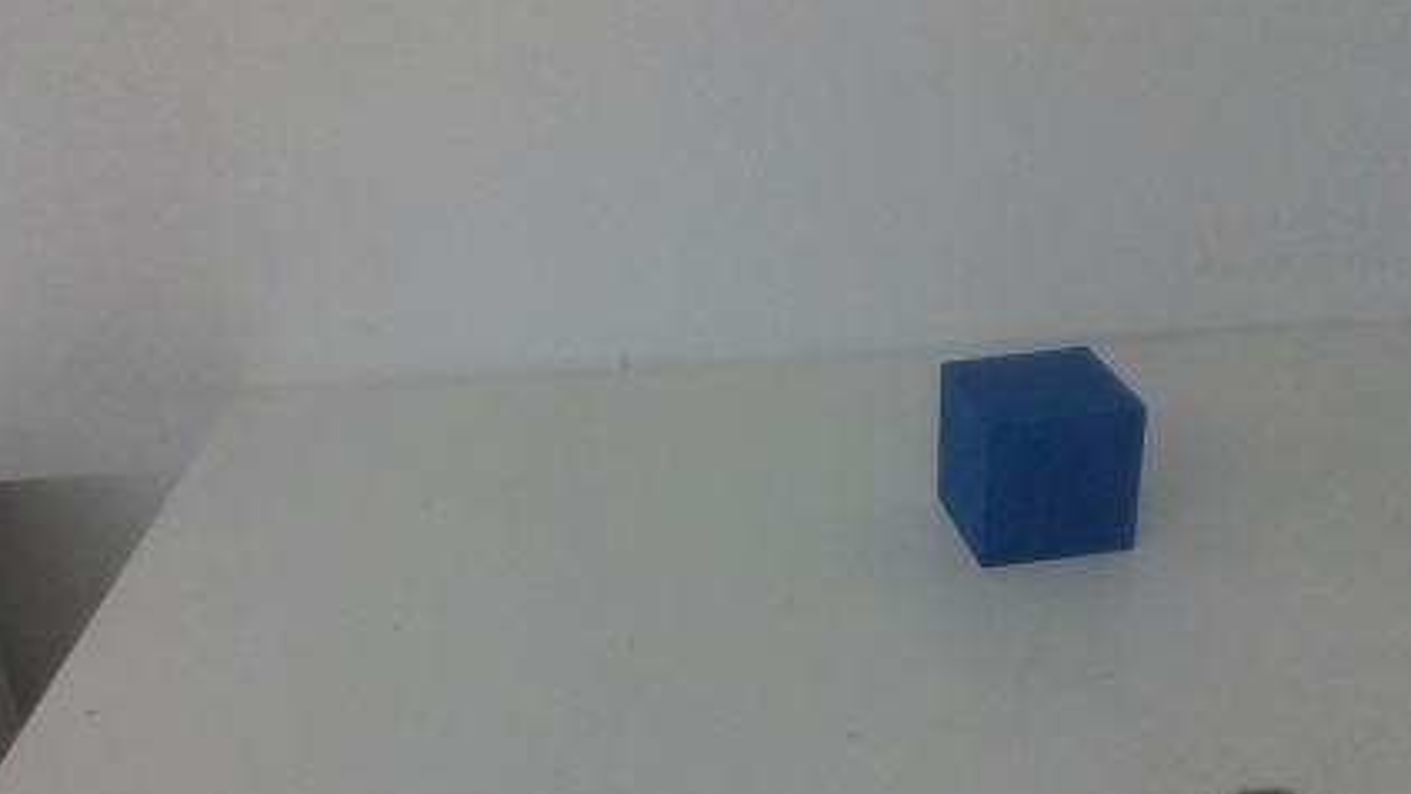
- object width the blue cube: 6 centimeters.
- the blue cube depth value: 46 centimeters.
